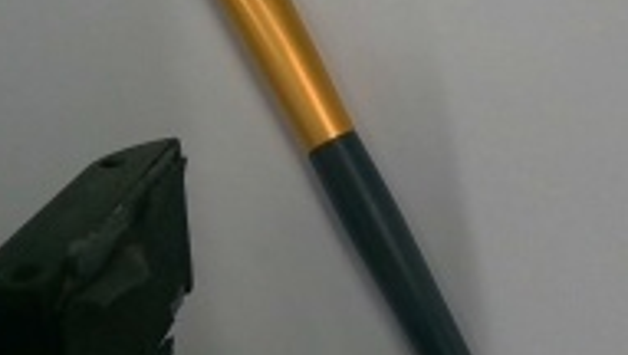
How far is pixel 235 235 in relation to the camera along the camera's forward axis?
163 millimetres

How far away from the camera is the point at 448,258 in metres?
0.164

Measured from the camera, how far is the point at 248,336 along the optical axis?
15.9 centimetres

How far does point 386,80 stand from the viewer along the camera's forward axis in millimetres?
171

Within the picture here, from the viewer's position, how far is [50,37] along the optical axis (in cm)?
17.0

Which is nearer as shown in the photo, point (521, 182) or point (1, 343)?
point (1, 343)

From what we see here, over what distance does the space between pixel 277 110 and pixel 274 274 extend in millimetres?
38

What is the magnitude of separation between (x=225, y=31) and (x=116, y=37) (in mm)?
25

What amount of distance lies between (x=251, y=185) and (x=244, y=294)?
0.024m

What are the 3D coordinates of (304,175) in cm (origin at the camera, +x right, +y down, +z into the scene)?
(-0.2, 0.0, 16.6)

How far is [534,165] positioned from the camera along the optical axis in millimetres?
168

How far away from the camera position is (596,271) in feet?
0.540

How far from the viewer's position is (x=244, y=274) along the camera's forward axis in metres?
0.162

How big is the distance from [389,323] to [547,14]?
87 mm

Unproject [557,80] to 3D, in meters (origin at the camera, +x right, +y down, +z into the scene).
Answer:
(0.061, -0.024, 0.172)

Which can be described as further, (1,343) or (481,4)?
(481,4)

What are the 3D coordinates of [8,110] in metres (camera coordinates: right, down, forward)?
(-0.068, -0.015, 0.166)

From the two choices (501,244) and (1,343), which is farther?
(501,244)

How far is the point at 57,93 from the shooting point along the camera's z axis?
6.59 inches

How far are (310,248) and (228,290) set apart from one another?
0.020 m
